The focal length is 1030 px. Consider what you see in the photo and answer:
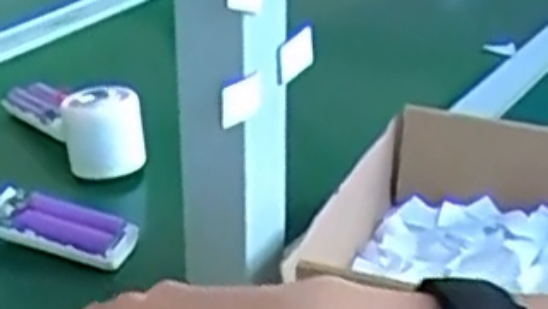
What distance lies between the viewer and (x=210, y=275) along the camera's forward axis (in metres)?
0.556

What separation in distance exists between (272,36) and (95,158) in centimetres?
27.0

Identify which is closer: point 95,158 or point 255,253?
point 255,253

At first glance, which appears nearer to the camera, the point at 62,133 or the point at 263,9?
the point at 263,9

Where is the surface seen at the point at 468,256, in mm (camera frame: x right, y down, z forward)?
(113, 60, 603)

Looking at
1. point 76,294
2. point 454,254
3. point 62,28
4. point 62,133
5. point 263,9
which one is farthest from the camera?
point 62,28

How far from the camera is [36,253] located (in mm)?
668

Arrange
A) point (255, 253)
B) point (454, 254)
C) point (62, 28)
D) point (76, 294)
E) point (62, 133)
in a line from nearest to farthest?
point (255, 253) → point (454, 254) → point (76, 294) → point (62, 133) → point (62, 28)

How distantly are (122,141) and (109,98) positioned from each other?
3.3 cm

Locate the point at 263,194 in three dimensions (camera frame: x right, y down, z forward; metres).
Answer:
(-0.005, 0.021, 0.528)

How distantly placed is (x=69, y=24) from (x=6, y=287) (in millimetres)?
310

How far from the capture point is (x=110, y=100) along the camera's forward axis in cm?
74.1

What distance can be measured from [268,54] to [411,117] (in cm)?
19.0

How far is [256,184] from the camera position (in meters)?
0.522

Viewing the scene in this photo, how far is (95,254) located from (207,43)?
20.1 centimetres

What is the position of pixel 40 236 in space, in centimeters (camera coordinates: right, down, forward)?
(-14.7, 5.1, 64.4)

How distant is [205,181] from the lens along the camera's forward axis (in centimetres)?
53.3

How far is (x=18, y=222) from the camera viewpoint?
0.652m

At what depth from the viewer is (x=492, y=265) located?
1.933 feet

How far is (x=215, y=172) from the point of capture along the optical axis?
526 mm

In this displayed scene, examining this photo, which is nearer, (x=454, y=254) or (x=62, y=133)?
(x=454, y=254)

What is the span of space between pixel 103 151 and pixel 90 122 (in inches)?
0.92

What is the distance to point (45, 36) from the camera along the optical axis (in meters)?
0.915
